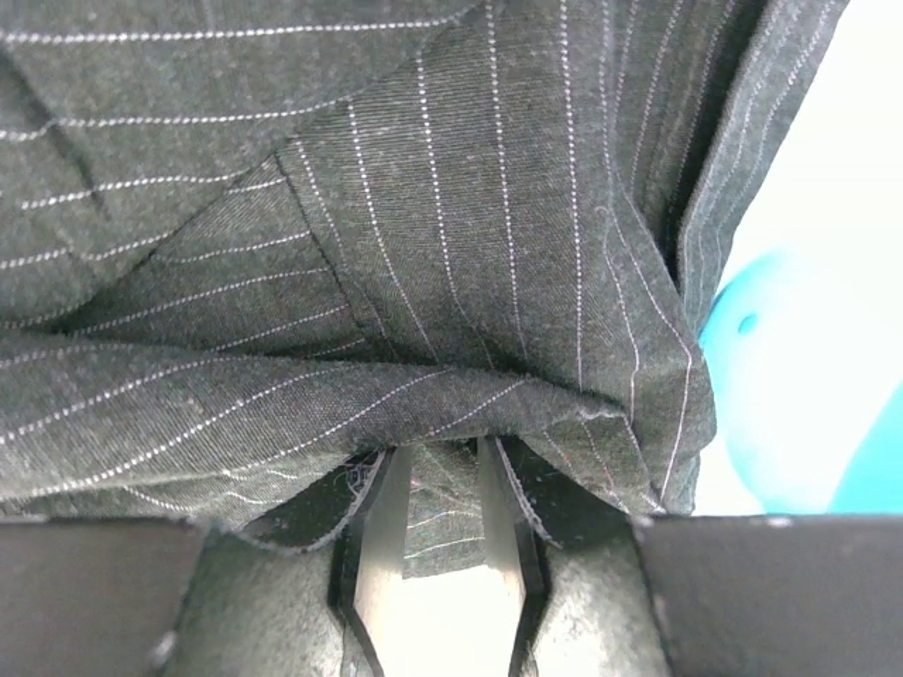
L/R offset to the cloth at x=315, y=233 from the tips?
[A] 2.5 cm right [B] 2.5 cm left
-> B
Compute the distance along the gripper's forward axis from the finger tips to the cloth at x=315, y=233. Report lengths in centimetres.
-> 0.9 cm
